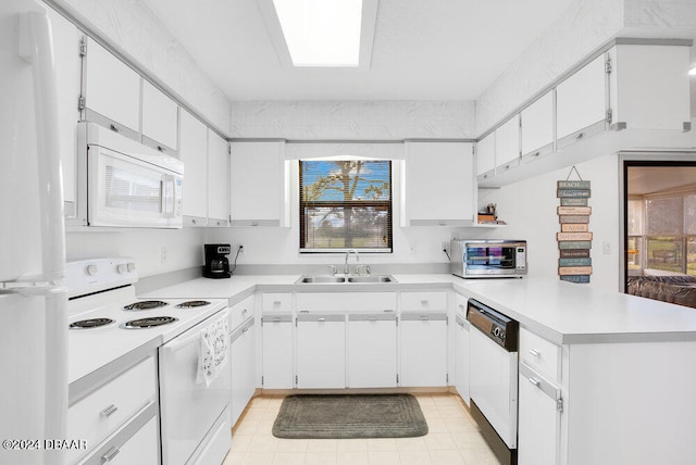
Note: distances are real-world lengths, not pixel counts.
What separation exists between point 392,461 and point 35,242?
208 cm

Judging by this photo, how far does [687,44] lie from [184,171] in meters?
2.70

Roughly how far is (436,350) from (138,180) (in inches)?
91.4

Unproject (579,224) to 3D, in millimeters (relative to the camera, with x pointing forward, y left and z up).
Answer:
(3320, -2211, 78)

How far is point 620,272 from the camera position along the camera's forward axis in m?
3.36

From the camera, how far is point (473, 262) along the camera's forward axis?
9.46ft

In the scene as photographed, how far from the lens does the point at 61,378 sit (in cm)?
62

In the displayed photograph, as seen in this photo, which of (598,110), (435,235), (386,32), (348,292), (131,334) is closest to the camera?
(131,334)

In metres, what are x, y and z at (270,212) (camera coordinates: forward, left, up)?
(3.03, 0.68, 0.18)

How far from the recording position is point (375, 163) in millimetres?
3400

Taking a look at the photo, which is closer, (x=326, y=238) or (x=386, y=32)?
(x=386, y=32)

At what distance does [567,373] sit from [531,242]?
2.16m

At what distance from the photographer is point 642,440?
1389mm

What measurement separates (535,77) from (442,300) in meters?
1.66

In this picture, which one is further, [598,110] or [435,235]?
[435,235]

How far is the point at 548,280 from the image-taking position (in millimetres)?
2750

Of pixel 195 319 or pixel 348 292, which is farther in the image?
pixel 348 292

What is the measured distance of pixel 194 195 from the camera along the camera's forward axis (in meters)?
2.35

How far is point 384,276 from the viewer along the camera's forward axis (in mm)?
3139

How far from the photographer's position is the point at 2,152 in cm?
55

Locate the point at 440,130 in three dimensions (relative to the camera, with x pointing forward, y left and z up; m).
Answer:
(3.05, -0.82, 0.89)

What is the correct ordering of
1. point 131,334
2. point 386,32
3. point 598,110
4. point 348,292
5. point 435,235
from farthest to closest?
1. point 435,235
2. point 348,292
3. point 386,32
4. point 598,110
5. point 131,334

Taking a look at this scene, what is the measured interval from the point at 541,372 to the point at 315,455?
1.37 meters
